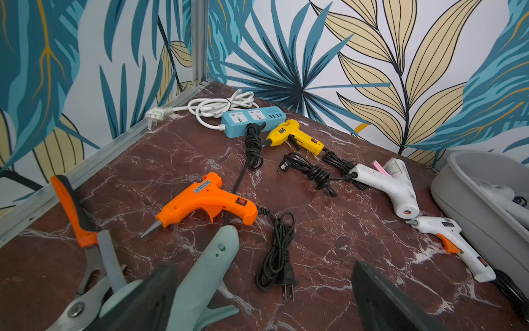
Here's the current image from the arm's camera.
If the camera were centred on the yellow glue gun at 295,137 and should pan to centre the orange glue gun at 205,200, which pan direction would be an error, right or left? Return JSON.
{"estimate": "right"}

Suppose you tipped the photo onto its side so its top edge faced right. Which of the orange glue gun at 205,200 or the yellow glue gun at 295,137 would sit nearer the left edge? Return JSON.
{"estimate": "the orange glue gun"}

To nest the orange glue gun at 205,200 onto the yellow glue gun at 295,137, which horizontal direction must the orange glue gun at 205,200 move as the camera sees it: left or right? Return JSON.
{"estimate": "right"}

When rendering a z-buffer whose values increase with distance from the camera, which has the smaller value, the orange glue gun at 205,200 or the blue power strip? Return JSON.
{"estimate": "the orange glue gun"}

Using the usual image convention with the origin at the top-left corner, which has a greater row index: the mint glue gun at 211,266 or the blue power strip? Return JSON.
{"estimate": "the mint glue gun"}

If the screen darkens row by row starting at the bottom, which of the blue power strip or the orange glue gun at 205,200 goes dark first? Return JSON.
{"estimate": "the orange glue gun"}

